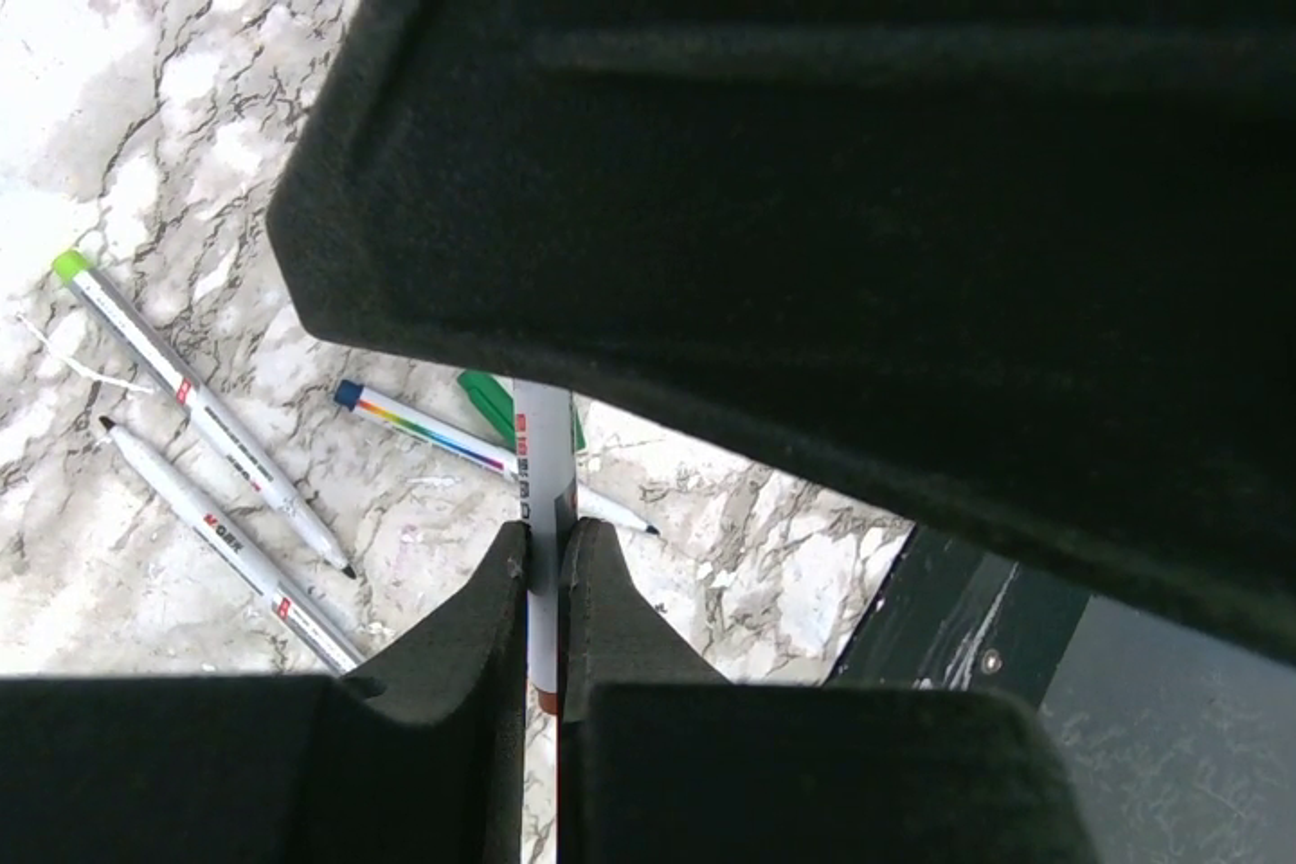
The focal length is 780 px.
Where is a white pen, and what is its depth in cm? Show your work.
Location: (213, 422)
Edge pixels: (63, 252), (353, 577)
Span in pixels = √((353 − 63)² + (577 − 252)²) = 436 px
True span ≈ 13.4 cm
Distance from the camera = focal length × true span / span in pixels = 780 × 13.4 / 436 = 24.0 cm
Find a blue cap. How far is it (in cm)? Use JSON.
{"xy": [350, 391], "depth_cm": 26.6}
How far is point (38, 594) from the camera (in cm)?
23.7
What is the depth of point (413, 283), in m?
0.06
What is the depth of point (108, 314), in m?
0.24
